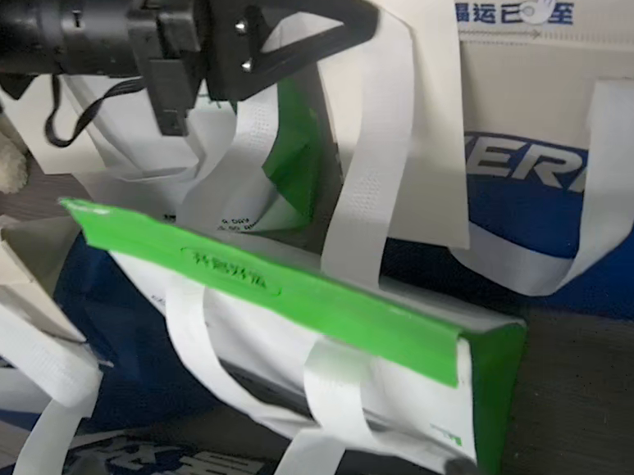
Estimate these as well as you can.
What distance is there between the surface at (113, 219) and the cream takeout receipt seen at (436, 118)? 15.7 cm
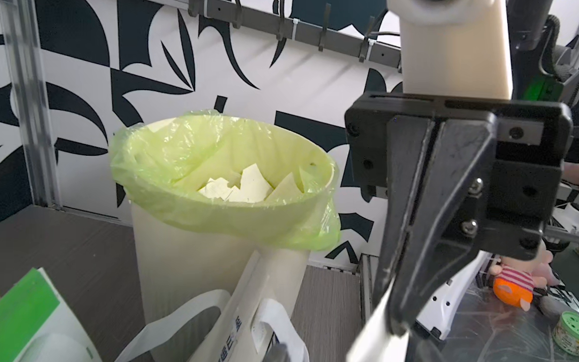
What distance is there between the bin seen at (225, 220) and the surface at (559, 104)? 29.7 cm
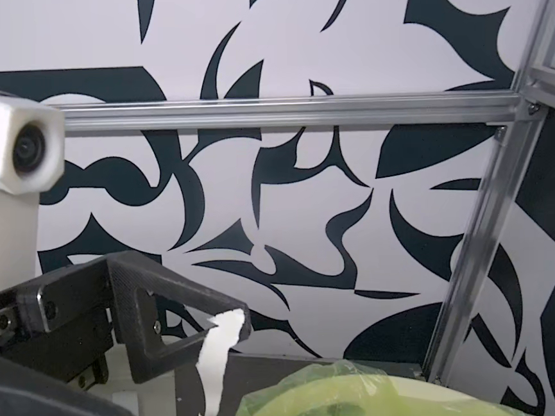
What distance is there between the small white scrap seen at (223, 347) and the surface at (46, 150)? 10.5 cm
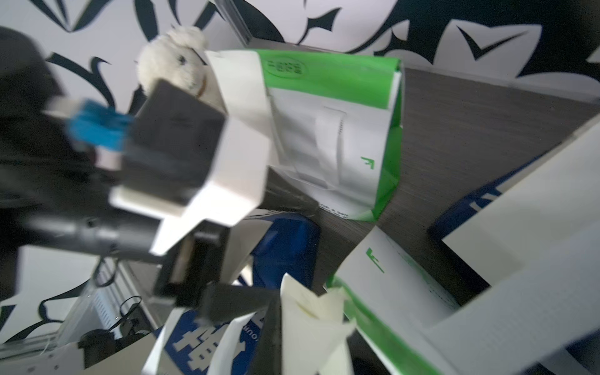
What distance is there between the surface at (105, 46) and the surface at (508, 143)? 77.3 cm
